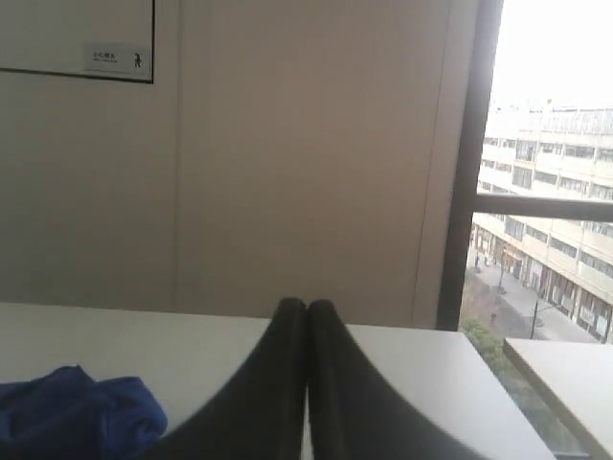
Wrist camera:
### You're looking through the wrist camera. How would you move to aim straight at the blue towel at (77, 414)? Measure in mm. Reply in plain English.
182 mm to the left and 218 mm down to line up with the blue towel at (77, 414).

### Quick check: fingertips to the blue towel at (77, 414), along the approach axis, how far? Measure in mm. Reply in plain English.
204 mm from the fingertips.

